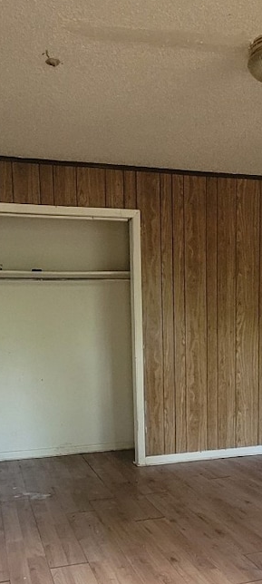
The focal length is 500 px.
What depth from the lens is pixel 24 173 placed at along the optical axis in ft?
13.5

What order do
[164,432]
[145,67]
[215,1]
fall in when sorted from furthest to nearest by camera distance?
[164,432]
[145,67]
[215,1]

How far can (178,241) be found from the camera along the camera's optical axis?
14.3ft

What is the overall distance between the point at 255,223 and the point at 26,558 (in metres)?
3.33

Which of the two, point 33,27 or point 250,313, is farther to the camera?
point 250,313

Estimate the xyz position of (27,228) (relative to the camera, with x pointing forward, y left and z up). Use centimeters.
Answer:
(470, 91, 50)

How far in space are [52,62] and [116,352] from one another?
2.69 metres

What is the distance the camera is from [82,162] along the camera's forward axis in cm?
420

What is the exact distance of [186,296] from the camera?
434cm

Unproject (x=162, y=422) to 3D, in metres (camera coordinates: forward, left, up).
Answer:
(4.19, -0.27, -1.14)

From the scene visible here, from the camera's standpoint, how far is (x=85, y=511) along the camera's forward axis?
3.01 meters

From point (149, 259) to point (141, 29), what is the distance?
2.04 metres

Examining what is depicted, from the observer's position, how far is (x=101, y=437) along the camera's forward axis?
15.4ft

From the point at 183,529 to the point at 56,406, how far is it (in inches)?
84.8

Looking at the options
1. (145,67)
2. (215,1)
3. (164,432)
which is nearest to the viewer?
(215,1)

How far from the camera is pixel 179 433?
4.23m

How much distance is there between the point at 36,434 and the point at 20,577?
2.36 m

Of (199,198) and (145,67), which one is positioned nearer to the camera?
(145,67)

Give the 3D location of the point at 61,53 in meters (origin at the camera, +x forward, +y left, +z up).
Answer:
(2.60, 0.31, 1.04)

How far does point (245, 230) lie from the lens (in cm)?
453

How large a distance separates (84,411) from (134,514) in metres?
1.79

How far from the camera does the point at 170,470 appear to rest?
394 centimetres
